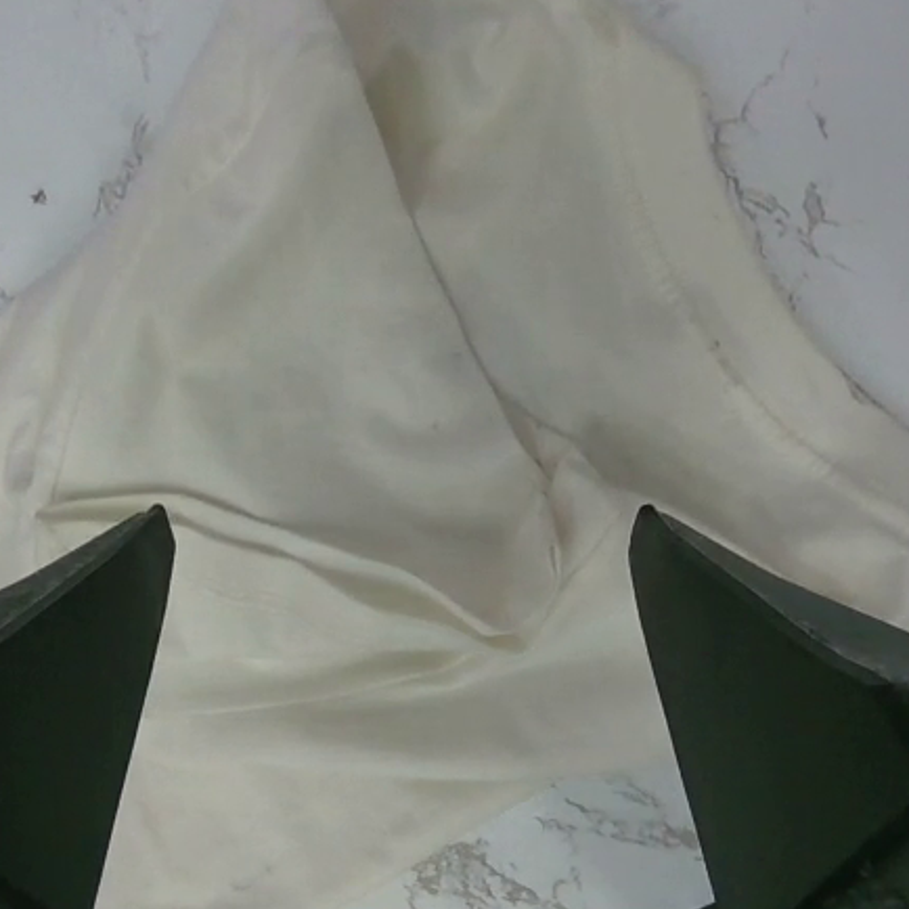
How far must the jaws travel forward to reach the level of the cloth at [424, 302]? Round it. Roughly 11 cm
